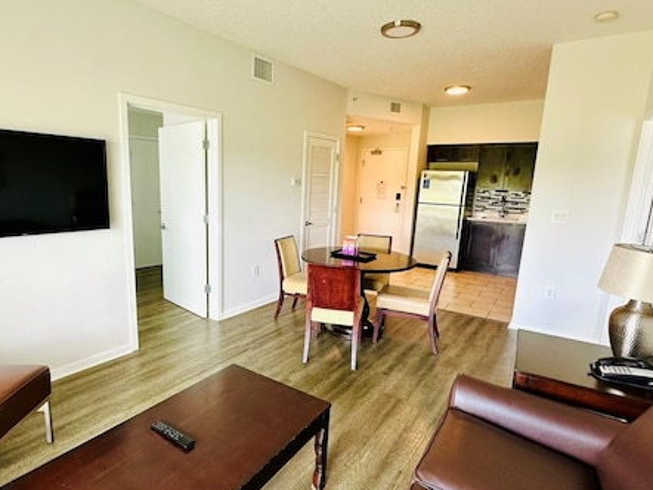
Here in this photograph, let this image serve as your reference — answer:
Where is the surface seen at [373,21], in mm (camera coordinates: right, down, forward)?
(332, -1768, 3146)

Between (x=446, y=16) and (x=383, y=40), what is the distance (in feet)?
2.03

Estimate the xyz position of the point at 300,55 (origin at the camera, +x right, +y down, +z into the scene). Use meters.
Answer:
(-0.30, -1.93, 3.94)

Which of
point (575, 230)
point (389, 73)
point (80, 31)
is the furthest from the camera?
point (389, 73)

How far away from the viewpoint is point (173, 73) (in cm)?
304

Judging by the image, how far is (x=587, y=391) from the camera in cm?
189

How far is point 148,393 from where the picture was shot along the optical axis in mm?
2458

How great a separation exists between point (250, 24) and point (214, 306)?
260 centimetres

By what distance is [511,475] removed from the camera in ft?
4.65

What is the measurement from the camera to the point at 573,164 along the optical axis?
3.85 meters

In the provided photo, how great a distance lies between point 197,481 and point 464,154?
21.4 feet

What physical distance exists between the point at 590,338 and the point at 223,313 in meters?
3.50

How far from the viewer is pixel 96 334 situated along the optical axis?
2.74 metres

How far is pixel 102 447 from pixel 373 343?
2.58 meters

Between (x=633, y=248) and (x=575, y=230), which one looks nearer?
(x=633, y=248)

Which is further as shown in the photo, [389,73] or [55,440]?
[389,73]

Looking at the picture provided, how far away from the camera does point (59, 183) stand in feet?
7.66

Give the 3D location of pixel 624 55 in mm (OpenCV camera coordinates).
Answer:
(2424, -1576, 3593)

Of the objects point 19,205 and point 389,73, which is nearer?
point 19,205

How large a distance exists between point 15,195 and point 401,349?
3148 mm

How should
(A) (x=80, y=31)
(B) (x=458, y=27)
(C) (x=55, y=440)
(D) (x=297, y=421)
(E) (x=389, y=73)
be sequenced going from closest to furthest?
(D) (x=297, y=421) → (C) (x=55, y=440) → (A) (x=80, y=31) → (B) (x=458, y=27) → (E) (x=389, y=73)

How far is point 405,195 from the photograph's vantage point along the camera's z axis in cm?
724

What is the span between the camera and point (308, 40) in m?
3.53
